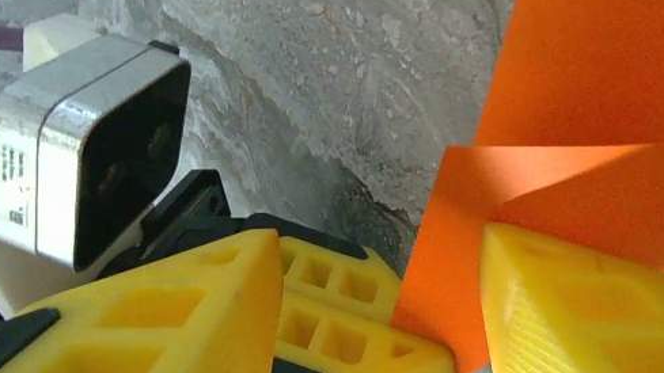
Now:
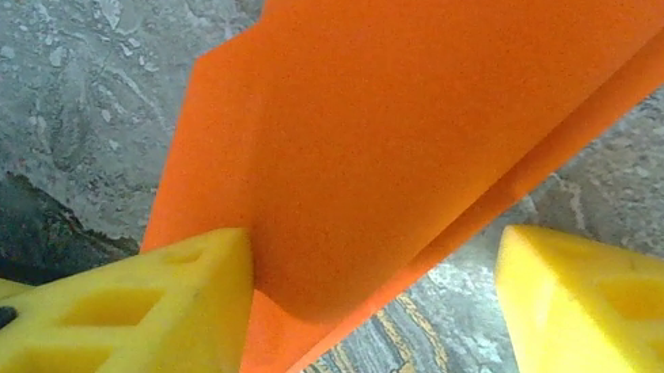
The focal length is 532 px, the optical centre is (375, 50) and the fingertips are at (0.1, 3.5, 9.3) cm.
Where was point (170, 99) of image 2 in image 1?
[431, 100]
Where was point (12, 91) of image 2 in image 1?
[334, 97]
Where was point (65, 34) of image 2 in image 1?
[366, 55]
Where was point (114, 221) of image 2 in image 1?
[393, 195]
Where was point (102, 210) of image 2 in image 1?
[385, 187]
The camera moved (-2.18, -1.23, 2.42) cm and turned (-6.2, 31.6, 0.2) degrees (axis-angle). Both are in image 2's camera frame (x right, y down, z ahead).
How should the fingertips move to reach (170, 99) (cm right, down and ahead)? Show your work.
Same point in image 1: (431, 100)
Lens distortion: small
With the camera's turn undone = (431, 100) rotated by (6.2, -31.6, -0.2) degrees = (120, 43)
Parallax in y = 43 − 99 = -56 px
Pixels from centre = 43 − 50 = -7 px
Depth = (focal length × move down − pixels from centre × move ahead) ÷ parallax = (532 × (-1.23) − (-7) × 2.42) ÷ (-56) = (-654.36 − (-16.94)) ÷ (-56) = -637.42 ÷ (-56) = 11.4 cm
Right of the camera = (x − centre x) × depth ÷ focal length = (170 − 375) × 11.4 ÷ 532 = -4.4 cm
Down from the camera = (y − centre y) × depth ÷ focal length = (99 − 50) × 11.4 ÷ 532 = 1.1 cm
From the fingertips = (right, down, depth) − fingertips = (-4.4, 1.1, 11.4) − (0.1, 3.5, 9.3) = (-4.5, -2.4, 2.1) cm
Between the fingers? no
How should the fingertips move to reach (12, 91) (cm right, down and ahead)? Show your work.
Same point in image 1: (334, 97)
Lens distortion: small
With the camera's turn undone = (334, 97) rotated by (6.2, -31.6, -0.2) degrees = (-11, 43)
Parallax in y = 43 − 91 = -48 px
Pixels from centre = 43 − 50 = -7 px
Depth = (focal length × move down − pixels from centre × move ahead) ÷ parallax = (532 × (-1.23) − (-7) × 2.42) ÷ (-48) = (-654.36 − (-16.94)) ÷ (-48) = -637.42 ÷ (-48) = 13.3 cm
Right of the camera = (x − centre x) × depth ÷ focal length = (12 − 375) × 13.3 ÷ 532 = -9.1 cm
Down from the camera = (y − centre y) × depth ÷ focal length = (91 − 50) × 13.3 ÷ 532 = 1.0 cm
From the fingertips = (right, down, depth) − fingertips = (-9.1, 1.0, 13.3) − (0.1, 3.5, 9.3) = (-9.2, -2.5, 4.0) cm
Between the fingers? no
